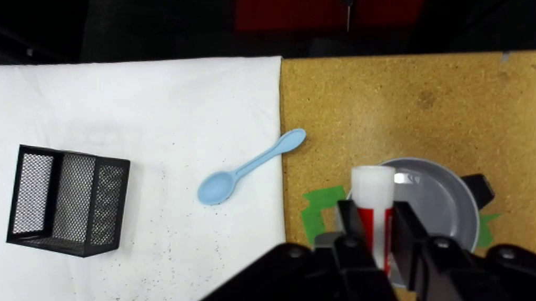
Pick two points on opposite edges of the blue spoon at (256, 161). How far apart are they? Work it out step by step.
Actual size ≈ 14.8 cm
Edges: (199, 200), (304, 130)
Size in the image = √((304 - 199)² + (200 - 130)²) = 126 px
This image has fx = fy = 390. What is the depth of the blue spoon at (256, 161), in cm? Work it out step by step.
Depth = focal length × actual size / size in the image = 390 × 14.8 / 126 = 45.8 cm
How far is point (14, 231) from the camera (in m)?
0.439
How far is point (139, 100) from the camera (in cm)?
46.8
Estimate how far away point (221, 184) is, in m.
0.444
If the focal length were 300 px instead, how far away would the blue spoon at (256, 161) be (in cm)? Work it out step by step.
Depth = focal length × actual size / size in the image = 300 × 14.8 / 126 = 35.2 cm
